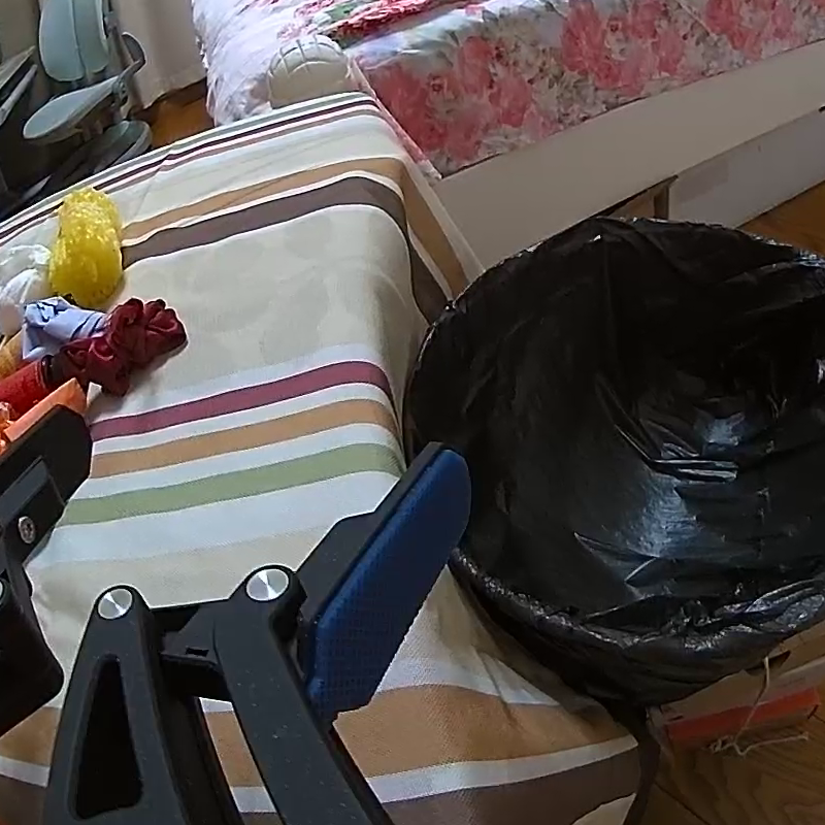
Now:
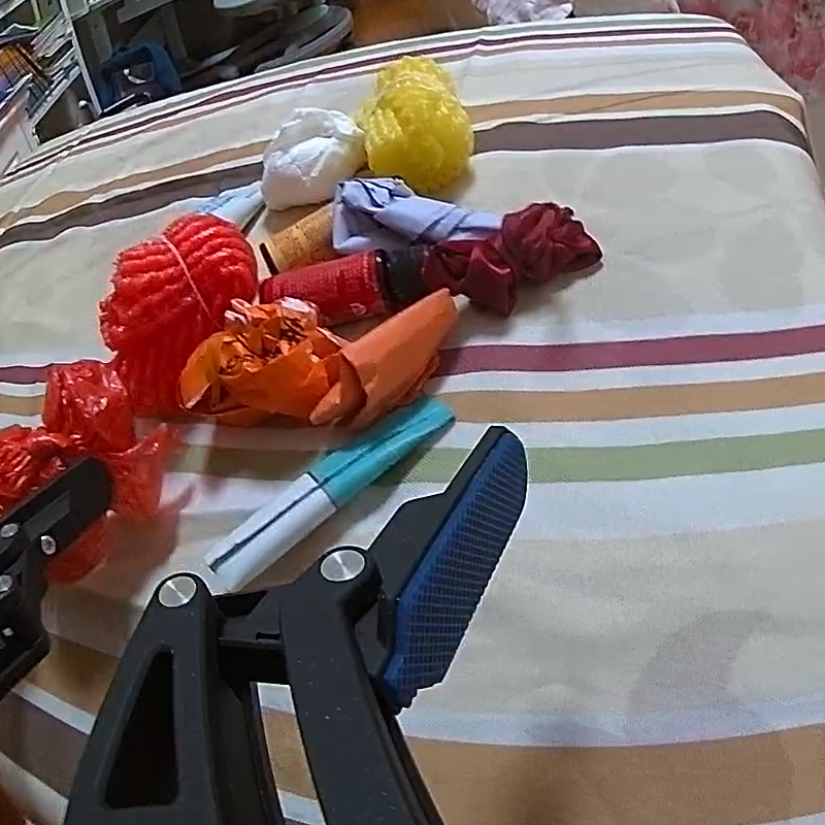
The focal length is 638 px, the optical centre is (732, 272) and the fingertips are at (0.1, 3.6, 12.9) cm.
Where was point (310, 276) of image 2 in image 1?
[9, 383]
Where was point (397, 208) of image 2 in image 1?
[57, 321]
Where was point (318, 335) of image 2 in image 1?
[4, 425]
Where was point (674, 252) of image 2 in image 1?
[240, 321]
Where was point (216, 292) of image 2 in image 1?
out of view
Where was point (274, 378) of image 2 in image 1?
out of view
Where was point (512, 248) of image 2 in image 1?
[116, 339]
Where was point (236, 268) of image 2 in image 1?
out of view
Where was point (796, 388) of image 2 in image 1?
[294, 423]
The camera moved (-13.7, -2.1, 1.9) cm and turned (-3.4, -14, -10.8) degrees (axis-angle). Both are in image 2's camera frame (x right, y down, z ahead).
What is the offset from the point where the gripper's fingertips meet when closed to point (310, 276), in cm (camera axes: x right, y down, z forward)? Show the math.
Match in image 1: (9, 383)
Lens distortion: too large to triangulate
Estimated depth ≈ 19.3 cm
Right of the camera ≈ -15.2 cm
Down from the camera ≈ 0.2 cm
Offset = (right, down, depth) − fingertips = (-15.2, 0.2, 19.3) − (0.1, 3.6, 12.9) = (-15.3, -3.4, 6.4) cm
Between the fingers? no
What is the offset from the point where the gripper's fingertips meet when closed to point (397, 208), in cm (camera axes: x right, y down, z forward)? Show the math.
Match in image 1: (57, 321)
Lens distortion: too large to triangulate
Estimated depth ≈ 21.8 cm
Right of the camera ≈ -12.8 cm
Down from the camera ≈ -2.4 cm
Offset = (right, down, depth) − fingertips = (-12.8, -2.4, 21.8) − (0.1, 3.6, 12.9) = (-12.9, -6.0, 8.9) cm
Between the fingers? no
